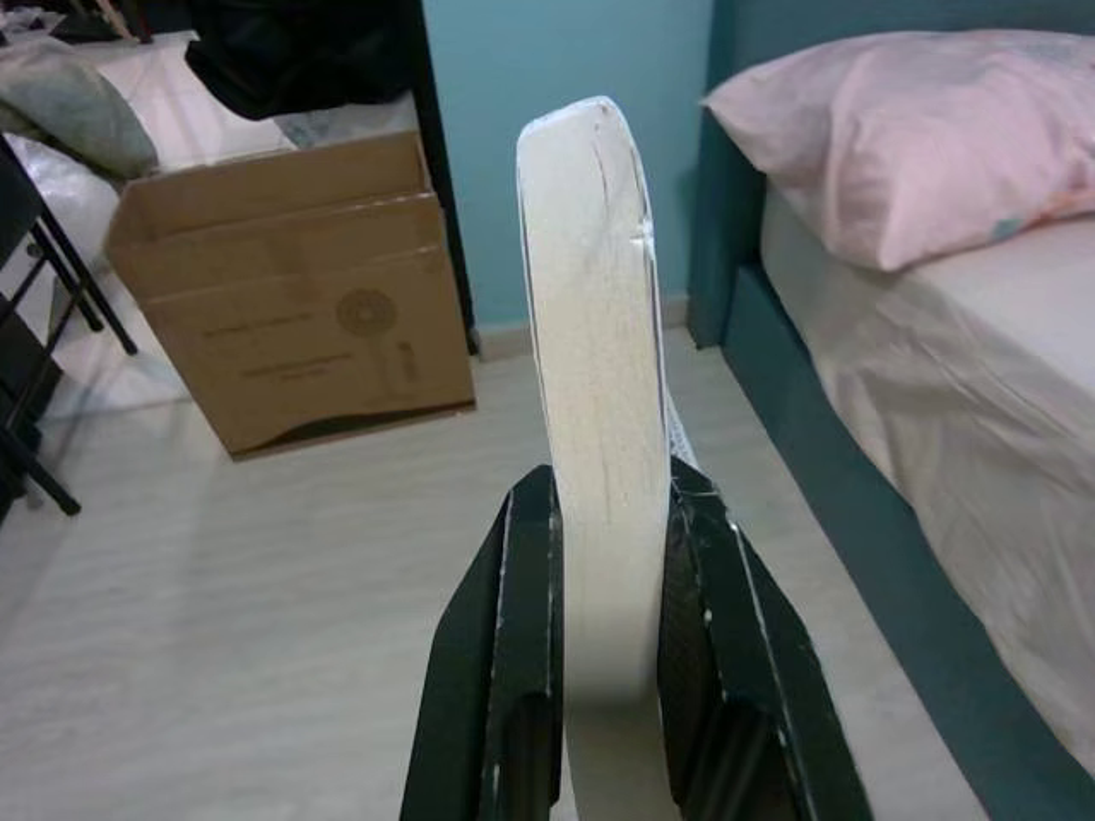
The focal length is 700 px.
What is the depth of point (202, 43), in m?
1.126
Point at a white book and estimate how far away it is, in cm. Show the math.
Pixel: (594, 375)
Edge pixels: (554, 465), (668, 455)
Span in the image = √((668 − 554)² + (465 − 455)²) = 114 px
Actual span ≈ 1.3 cm
Distance from the camera = focal length × actual span ÷ span in the image = 700 × 1.3 ÷ 114 = 8.0 cm
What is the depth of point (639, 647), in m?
0.082
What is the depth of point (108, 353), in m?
1.278
